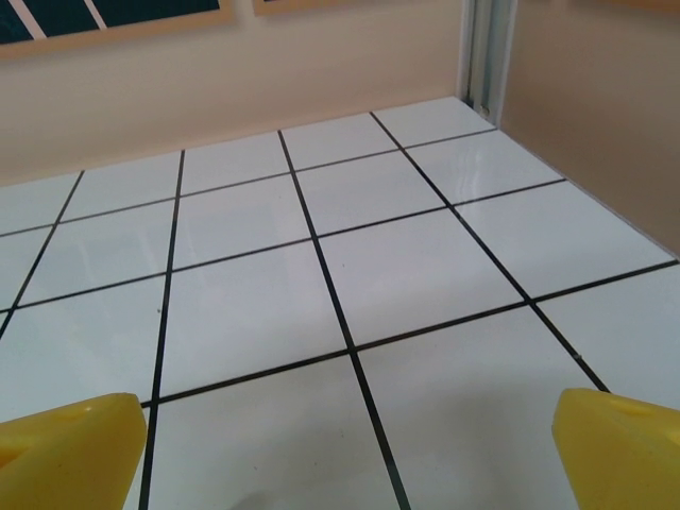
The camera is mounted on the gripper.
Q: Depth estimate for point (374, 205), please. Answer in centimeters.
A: 31.3
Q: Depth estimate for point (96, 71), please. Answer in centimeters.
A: 40.1
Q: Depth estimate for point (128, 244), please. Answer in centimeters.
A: 30.8
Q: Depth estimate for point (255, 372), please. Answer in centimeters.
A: 21.0
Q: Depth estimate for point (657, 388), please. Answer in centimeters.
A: 18.1
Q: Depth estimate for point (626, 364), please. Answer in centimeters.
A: 19.2
